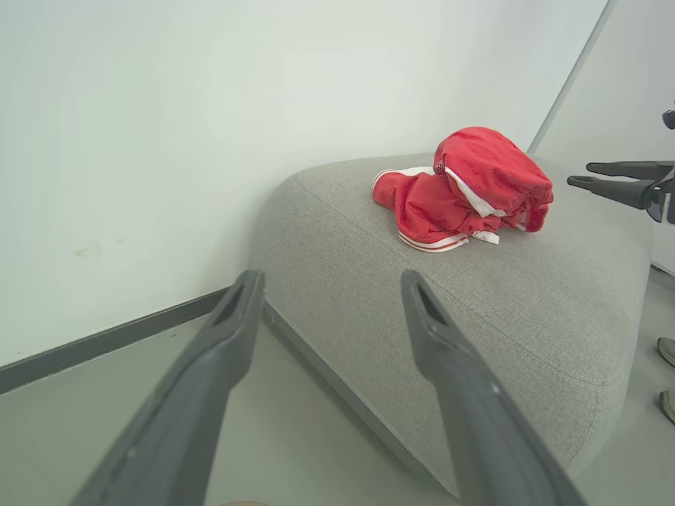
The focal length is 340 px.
need width of the red garment 17.8 cm.
Along the viewing direction, how far away is the red garment? 37.6 cm.
